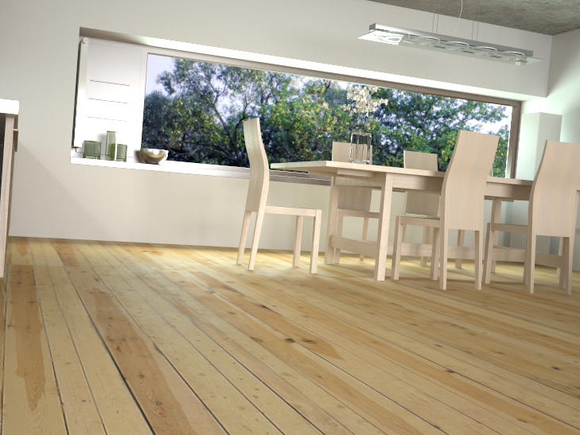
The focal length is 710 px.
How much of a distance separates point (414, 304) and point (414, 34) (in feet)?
7.76

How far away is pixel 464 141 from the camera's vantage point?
448 centimetres

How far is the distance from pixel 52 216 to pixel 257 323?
3607 millimetres

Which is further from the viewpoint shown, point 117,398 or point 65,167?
point 65,167

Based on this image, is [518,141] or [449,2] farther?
[518,141]

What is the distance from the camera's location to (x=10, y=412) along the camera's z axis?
153cm

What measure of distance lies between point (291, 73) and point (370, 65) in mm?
779

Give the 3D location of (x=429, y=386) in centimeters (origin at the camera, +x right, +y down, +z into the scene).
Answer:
(40, 49, 206)

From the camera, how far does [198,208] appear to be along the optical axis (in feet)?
20.8

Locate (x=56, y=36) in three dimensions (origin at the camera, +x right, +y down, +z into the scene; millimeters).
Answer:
(-1933, -1504, 5805)

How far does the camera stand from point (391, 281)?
471cm

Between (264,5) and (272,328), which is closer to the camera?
(272,328)

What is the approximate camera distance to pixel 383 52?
6915 mm

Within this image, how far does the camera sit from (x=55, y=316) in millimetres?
2603

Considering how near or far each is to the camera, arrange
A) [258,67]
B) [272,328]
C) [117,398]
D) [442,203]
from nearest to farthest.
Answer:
[117,398], [272,328], [442,203], [258,67]

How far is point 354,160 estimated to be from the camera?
5.09 m

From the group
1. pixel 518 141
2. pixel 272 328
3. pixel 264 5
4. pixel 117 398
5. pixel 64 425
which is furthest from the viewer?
pixel 518 141

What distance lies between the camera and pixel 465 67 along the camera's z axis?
7.26 meters

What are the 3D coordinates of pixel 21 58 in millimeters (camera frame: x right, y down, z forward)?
(-2199, -1301, 5717)

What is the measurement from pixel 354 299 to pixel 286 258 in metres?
2.13

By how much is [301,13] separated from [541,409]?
5.29m

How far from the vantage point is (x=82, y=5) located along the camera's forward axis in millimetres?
5864

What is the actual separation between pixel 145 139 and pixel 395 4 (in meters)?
2.75
